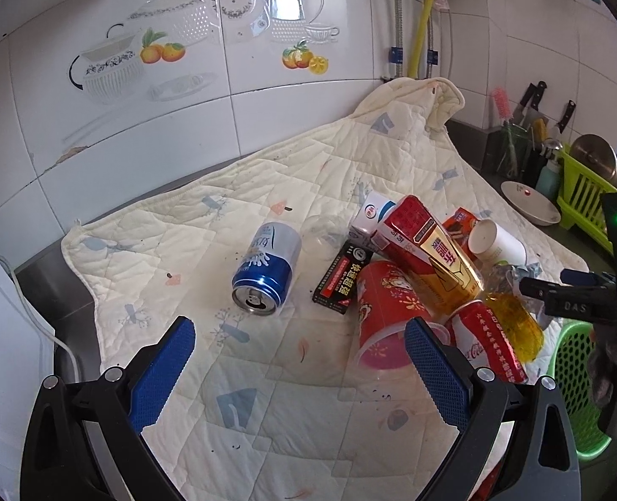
The depth of the blue can at [266, 268] is 0.285m.
The cream quilted cloth at [256, 387] appears at a camera distance of 0.236m.
The black box at [342, 281] has a depth from the camera of 0.316m.
